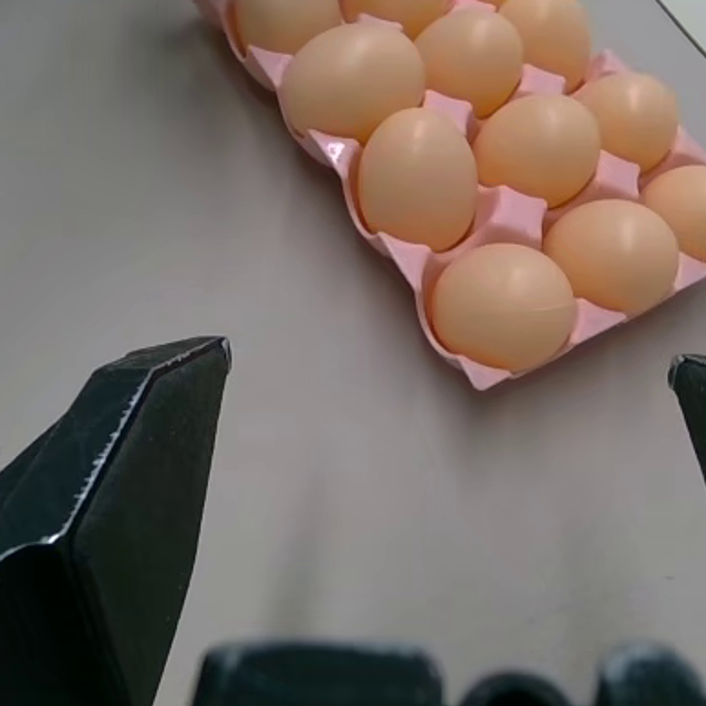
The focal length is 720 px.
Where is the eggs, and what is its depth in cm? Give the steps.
Pixel: (471, 55)
Opposite edges: (425, 30), (521, 78)
Size in the image = sqrt((521 - 425)**2 + (78 - 30)**2) = 107 px
True size ~ 3.9 cm
Distance from the camera = focal length * true size / size in the image = 720 * 3.9 / 107 = 26.2 cm
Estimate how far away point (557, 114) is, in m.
0.238
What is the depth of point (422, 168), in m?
0.219
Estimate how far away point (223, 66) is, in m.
0.290
